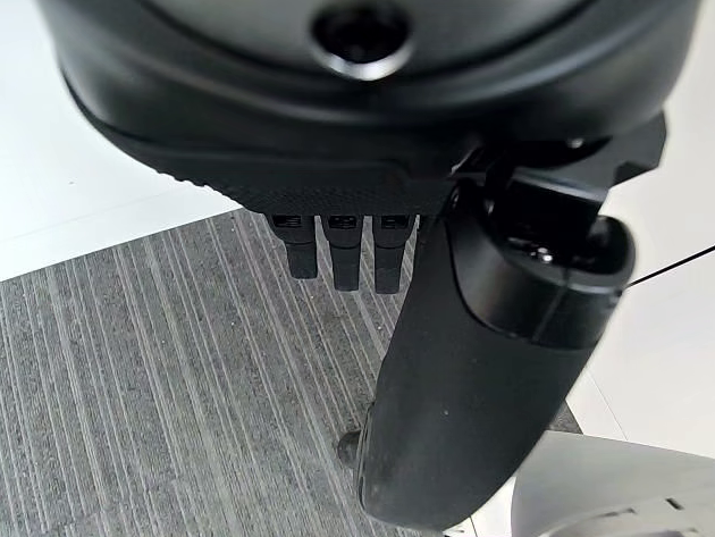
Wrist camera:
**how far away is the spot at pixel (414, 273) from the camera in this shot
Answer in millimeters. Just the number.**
73

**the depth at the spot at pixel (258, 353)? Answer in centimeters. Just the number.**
57.0

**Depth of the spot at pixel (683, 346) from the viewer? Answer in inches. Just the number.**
14.4

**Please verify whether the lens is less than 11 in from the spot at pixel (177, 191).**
No.

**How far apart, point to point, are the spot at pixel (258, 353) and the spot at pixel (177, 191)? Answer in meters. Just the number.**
0.297

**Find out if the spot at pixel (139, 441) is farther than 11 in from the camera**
Yes.

